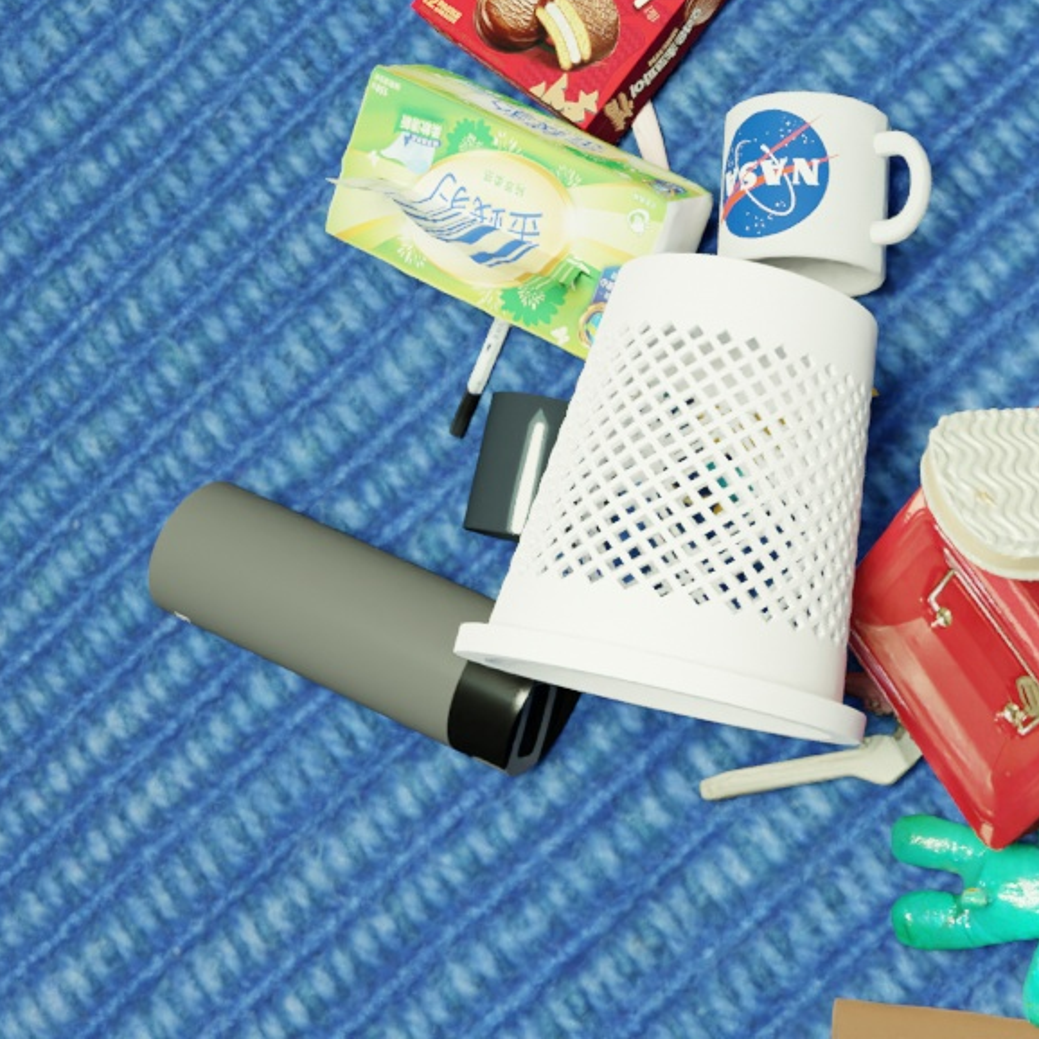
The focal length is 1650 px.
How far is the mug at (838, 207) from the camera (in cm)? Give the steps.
Edge pixels: (721, 193), (930, 193)
True span across the view ≈ 11.4 cm
Apparent span = 930 − 721 = 209 px
Distance = focal length × true span / apparent span = 1650 × 11.4 / 209 = 90.0 cm
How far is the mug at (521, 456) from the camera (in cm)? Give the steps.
Edge pixels: (530, 394), (499, 539)
True span across the view ≈ 8.2 cm
Apparent span = √((530 − 499)² + (539 − 394)²) = 148 px
Distance = focal length × true span / apparent span = 1650 × 8.2 / 148 = 91.4 cm
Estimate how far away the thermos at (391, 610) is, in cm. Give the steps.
Edge pixels: (160, 528), (566, 722)
True span across the view ≈ 25.1 cm
Apparent span = √((566 − 160)² + (722 − 528)²) = 450 px
Distance = focal length × true span / apparent span = 1650 × 25.1 / 450 = 92.0 cm
